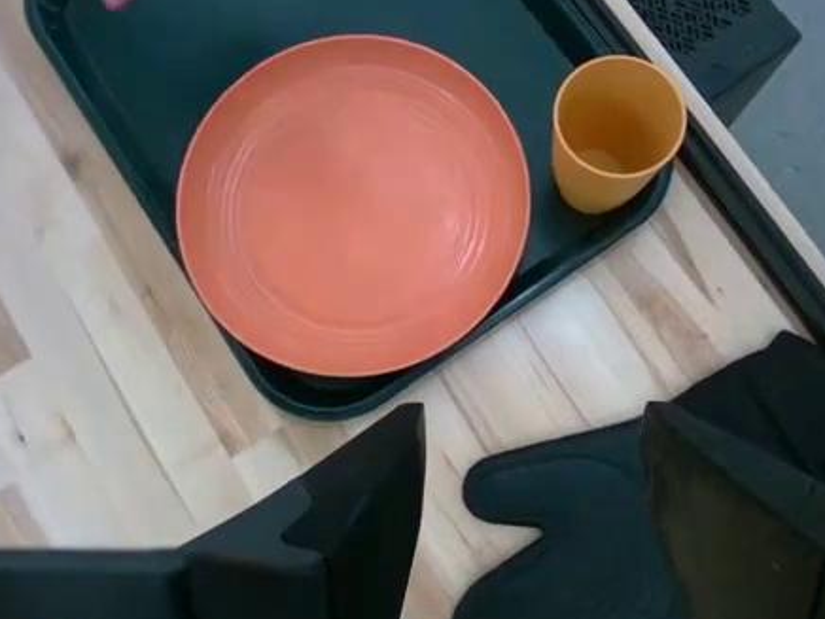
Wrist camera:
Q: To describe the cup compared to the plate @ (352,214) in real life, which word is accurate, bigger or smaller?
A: smaller
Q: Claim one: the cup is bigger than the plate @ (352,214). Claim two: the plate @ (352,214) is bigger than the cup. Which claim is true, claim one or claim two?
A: claim two
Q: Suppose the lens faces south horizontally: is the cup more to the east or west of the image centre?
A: west
